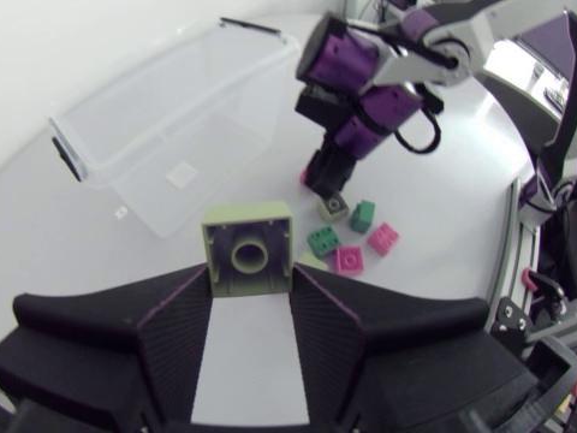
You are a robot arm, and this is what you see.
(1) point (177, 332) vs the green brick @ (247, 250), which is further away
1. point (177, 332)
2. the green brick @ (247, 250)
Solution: 2
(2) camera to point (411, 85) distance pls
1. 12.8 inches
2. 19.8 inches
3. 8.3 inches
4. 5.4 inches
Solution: 3
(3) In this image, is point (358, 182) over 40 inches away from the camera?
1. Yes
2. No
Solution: 2
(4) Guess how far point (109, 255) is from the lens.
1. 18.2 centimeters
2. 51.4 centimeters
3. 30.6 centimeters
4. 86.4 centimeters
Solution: 3
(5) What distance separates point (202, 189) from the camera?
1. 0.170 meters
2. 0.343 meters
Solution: 2
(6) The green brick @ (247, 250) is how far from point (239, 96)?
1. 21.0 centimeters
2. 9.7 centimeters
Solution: 1
